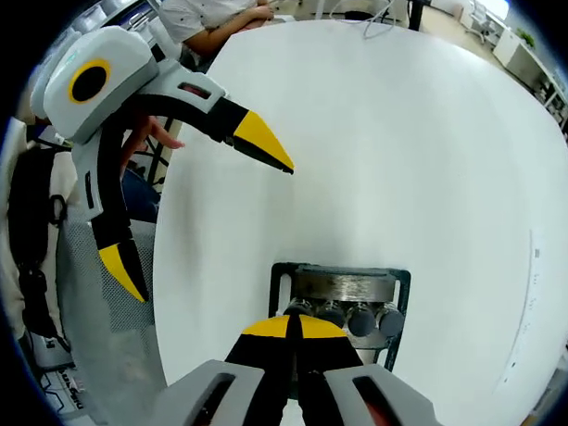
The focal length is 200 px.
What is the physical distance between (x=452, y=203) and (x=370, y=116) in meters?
0.137

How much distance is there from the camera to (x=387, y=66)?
205mm

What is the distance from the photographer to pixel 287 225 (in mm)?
191

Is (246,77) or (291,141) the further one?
(246,77)

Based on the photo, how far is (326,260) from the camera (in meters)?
0.176

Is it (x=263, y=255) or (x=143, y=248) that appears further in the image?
(x=143, y=248)

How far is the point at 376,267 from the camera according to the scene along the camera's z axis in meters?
0.164

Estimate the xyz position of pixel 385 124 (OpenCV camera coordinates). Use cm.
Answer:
(11.6, -10.4, 18.8)

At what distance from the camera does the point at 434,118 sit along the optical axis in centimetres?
17.5

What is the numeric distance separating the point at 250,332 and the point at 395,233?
0.154 metres

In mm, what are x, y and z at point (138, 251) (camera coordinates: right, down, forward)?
(-214, 53, 226)

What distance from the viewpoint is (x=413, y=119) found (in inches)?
7.15

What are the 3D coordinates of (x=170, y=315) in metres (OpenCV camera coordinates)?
(-0.152, 0.133, 0.203)

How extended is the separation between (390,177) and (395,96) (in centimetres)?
12.3

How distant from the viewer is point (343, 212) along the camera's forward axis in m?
0.181

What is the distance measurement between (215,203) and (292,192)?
0.089 meters

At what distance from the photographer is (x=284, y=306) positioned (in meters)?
0.173

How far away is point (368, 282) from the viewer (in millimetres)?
123

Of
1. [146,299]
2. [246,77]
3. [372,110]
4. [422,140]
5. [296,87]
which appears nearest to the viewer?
[146,299]

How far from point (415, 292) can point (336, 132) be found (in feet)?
0.612

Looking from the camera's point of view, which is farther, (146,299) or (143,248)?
(143,248)

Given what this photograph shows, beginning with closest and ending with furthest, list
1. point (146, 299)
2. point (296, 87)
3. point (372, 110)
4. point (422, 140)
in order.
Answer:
point (146, 299)
point (422, 140)
point (372, 110)
point (296, 87)

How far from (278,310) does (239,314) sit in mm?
46
